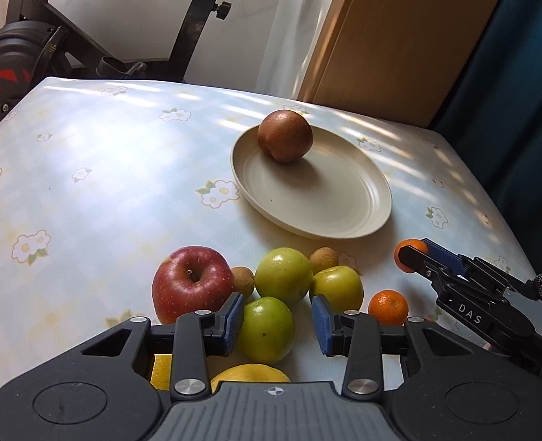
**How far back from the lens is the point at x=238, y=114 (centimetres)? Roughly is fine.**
42 cm.

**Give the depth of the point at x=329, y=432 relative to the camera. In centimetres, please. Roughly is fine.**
4 cm.

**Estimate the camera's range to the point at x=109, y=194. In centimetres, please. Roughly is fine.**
27 cm.

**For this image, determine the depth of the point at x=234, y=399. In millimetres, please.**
55 mm.

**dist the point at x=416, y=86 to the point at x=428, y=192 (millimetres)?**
273 mm.

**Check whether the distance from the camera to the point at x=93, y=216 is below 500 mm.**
Yes.

